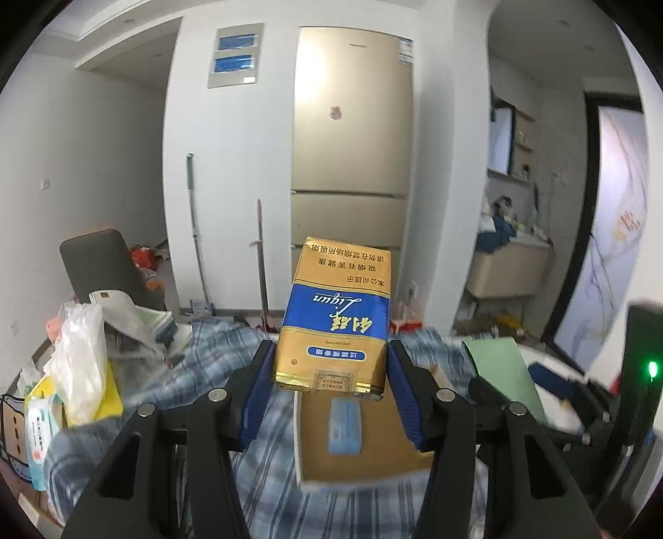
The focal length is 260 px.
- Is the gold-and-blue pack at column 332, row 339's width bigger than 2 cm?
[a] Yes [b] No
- a
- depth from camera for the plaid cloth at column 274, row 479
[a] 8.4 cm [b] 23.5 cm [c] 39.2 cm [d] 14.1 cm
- b
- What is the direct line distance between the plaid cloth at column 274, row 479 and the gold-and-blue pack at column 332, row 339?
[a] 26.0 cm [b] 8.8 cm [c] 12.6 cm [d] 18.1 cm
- a
